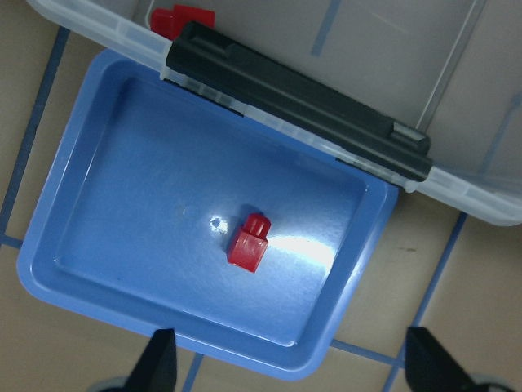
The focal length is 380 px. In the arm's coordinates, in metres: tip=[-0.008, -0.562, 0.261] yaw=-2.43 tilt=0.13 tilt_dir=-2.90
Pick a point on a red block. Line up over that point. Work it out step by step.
Red block: at (249, 242)
Where the gripper would land: (248, 214)
Offset right in the image ≈ 0.000 m
Offset up in the image ≈ -0.026 m
Image right, in the arm's axes = (cos(yaw), sin(yaw)) = (cos(-2.43), sin(-2.43)) = (-0.757, -0.653)
Image up, in the arm's axes = (-sin(yaw), cos(yaw)) = (0.653, -0.757)
Move = offset right × image right + offset up × image up = 0.000 × (-0.757, -0.653) + (-0.026) × (0.653, -0.757) = (-0.017, 0.020) m
New position = tip + move = (-0.008, -0.562) + (-0.017, 0.020) = (-0.025, -0.542) m
Length of the move = √((-0.017)² + 0.020²) = 0.026 m
Lined up to begin with (within 0.02 m)? 0.026 ≥ 0.02, so no
